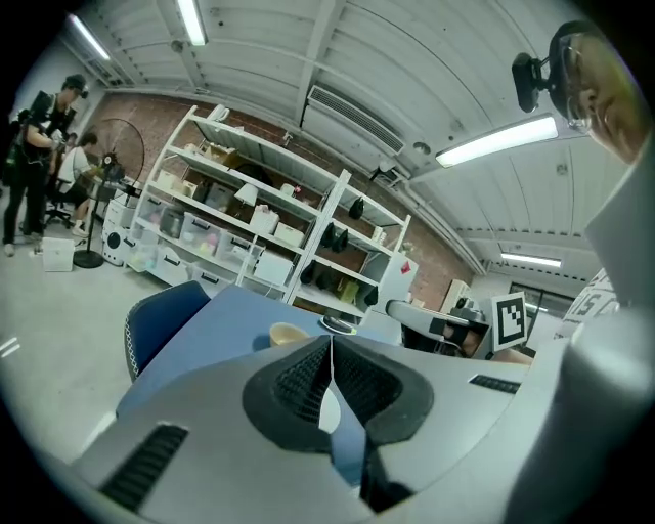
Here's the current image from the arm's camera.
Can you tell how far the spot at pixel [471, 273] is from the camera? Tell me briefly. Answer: Around 11.3 feet.
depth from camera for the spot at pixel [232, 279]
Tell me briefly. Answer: Maybe 4.5 feet.
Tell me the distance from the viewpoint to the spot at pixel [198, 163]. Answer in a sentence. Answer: It's about 3.9 feet away.
